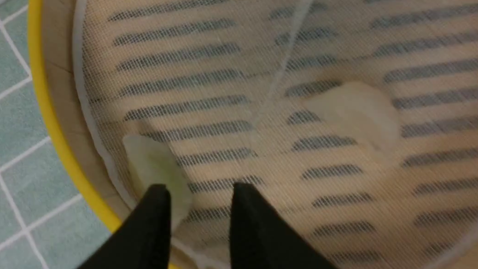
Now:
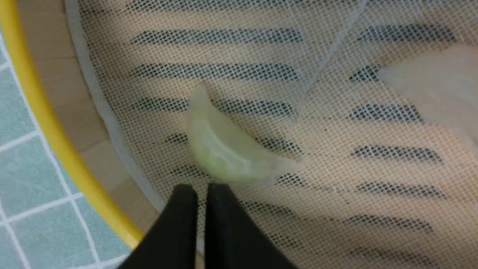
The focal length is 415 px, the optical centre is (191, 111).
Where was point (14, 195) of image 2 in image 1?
out of view
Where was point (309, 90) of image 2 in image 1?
[261, 136]
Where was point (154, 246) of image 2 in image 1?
on the gripper
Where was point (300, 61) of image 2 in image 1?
[251, 116]
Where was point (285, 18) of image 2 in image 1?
[235, 89]
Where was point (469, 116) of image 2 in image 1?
[368, 138]
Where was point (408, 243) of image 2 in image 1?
[353, 239]
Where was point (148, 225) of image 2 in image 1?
on the gripper
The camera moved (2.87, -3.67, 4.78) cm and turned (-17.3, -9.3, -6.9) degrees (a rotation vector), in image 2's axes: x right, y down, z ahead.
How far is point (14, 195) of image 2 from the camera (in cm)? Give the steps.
Same point in image 1: out of view, so can't triangulate
Depth by eye ≈ 22.6 cm
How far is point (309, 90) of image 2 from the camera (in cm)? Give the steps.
Same point in image 1: (261, 136)
Lens distortion: small
Without the rotation = (261, 136) rotated by (17.3, 9.3, 6.9) degrees = (340, 20)
Shift in y = 20 − 90 = -70 px
Pixels from centre = 20 − 111 = -91 px
Depth = (focal length × move down − pixels from centre × move ahead) / shift = (415 × (-3.67) − (-91) × 4.78) / (-70) = (-1523.05 − (-434.98)) / (-70) = -1088.07 / (-70) = 15.5 cm
